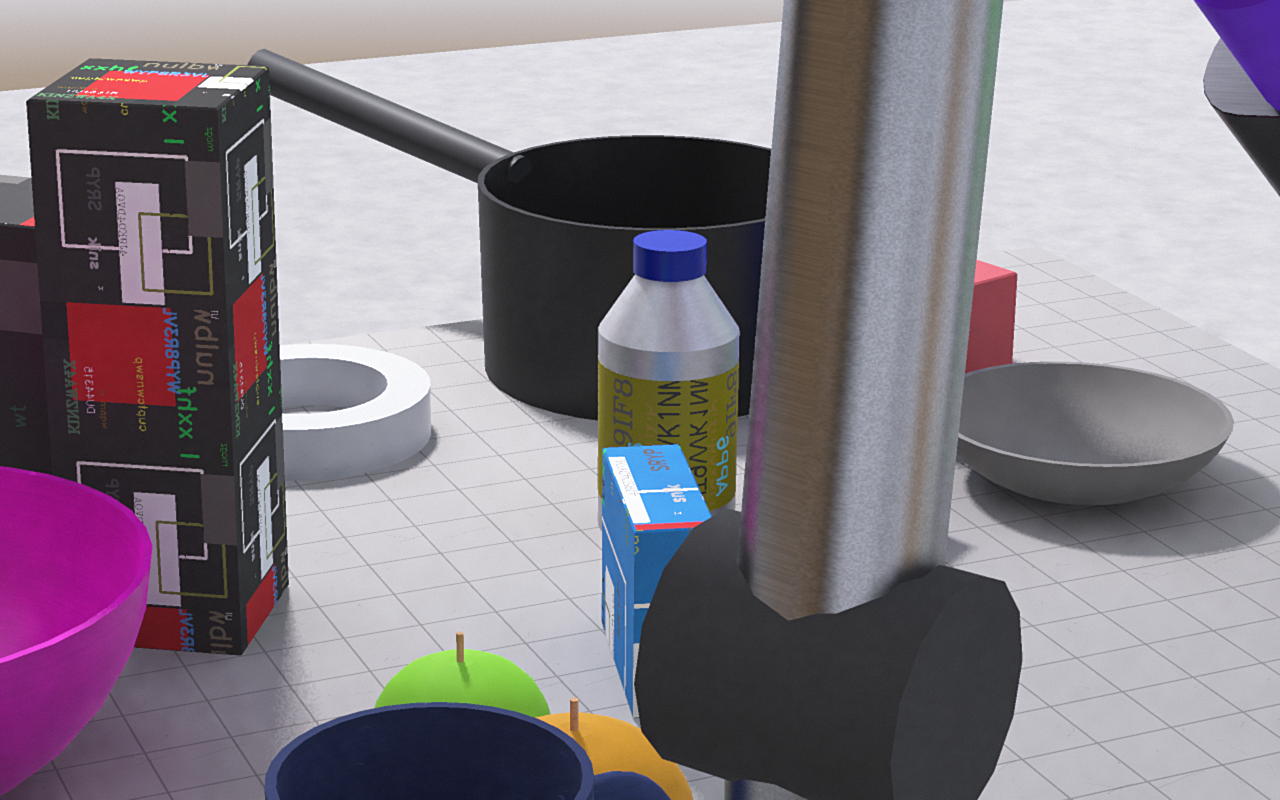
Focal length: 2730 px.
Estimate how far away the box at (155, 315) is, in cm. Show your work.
Actual span ≈ 22.2 cm
Endpoints: (146, 61), (169, 649)
Span in the image = √((169 - 146)² + (649 - 61)²) = 588 px
Distance from the camera = focal length · actual span / span in the image = 2730 · 22.2 / 588 = 103.1 cm
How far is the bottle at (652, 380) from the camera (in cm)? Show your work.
Actual span ≈ 5.7 cm
Endpoints: (598, 380), (737, 380)
Span in the image = 737 - 598 = 139 px
Distance from the camera = focal length · actual span / span in the image = 2730 · 5.7 / 139 = 111.9 cm
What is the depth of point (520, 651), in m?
1.041
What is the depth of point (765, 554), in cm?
63.4
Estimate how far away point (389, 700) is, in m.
0.897
